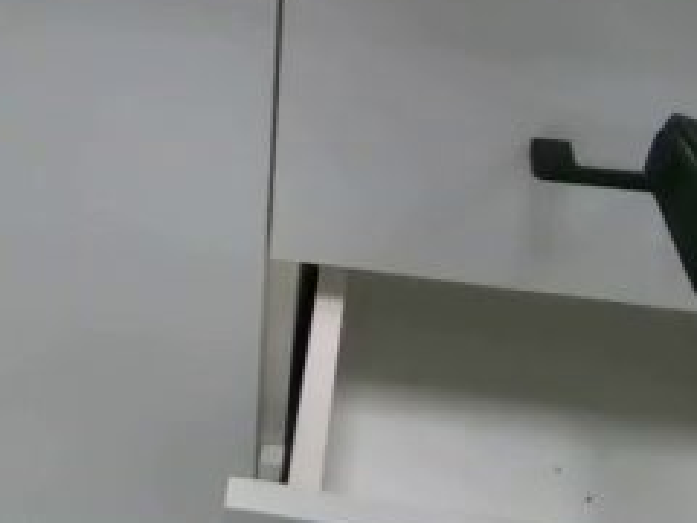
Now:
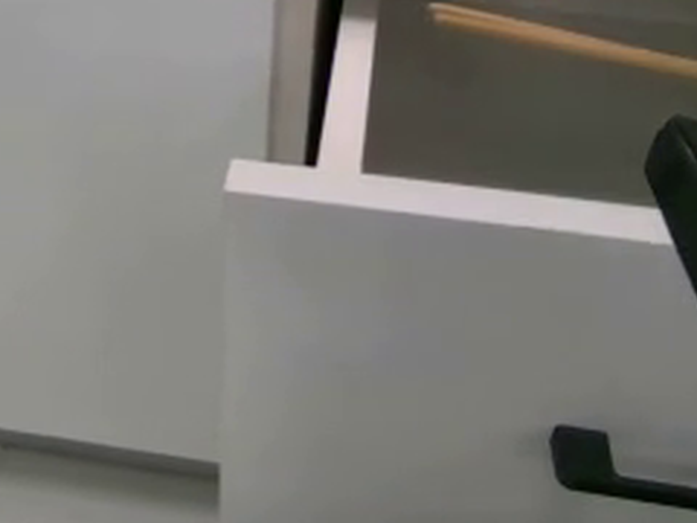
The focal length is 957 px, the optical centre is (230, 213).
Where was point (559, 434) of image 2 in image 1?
out of view
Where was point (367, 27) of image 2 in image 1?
[336, 304]
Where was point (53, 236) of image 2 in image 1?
[85, 425]
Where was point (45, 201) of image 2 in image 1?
[78, 402]
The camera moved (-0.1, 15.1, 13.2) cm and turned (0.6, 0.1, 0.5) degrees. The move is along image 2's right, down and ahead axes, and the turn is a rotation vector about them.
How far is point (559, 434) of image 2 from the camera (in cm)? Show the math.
Same point in image 1: out of view, so can't triangulate
Depth by eye: about 37.1 cm
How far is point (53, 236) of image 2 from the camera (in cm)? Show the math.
Same point in image 1: (85, 425)
Lens distortion: small
With the camera's turn undone = (85, 425) rotated by (-0.6, -0.1, -0.5) degrees = (85, 437)
Disparity in y = 437 - 236 = 201 px
Pixels from centre = 437 - 213 = 224 px
Depth = (focal length * move down - pixels from centre * move ahead) / disparity = (957 * 15.1 - 224 * 13.2) / 201 = (14450.7 - 2956.8) / 201 = 11493.9 / 201 = 57.2 cm
